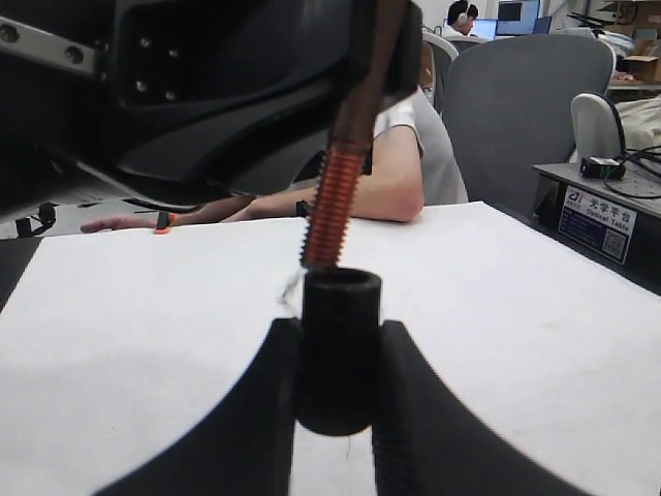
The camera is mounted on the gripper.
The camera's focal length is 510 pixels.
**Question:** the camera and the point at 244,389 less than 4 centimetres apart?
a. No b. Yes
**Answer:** a

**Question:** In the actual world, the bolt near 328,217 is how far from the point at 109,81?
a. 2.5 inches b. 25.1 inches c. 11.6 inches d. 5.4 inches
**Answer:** a

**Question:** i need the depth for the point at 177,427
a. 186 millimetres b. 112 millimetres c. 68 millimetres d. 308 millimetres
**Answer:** d

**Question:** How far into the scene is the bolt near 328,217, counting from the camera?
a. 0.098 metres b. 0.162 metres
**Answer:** a

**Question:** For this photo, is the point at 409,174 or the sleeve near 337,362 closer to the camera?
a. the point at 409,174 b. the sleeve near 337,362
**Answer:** b

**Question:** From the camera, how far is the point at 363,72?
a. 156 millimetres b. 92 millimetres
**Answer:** b

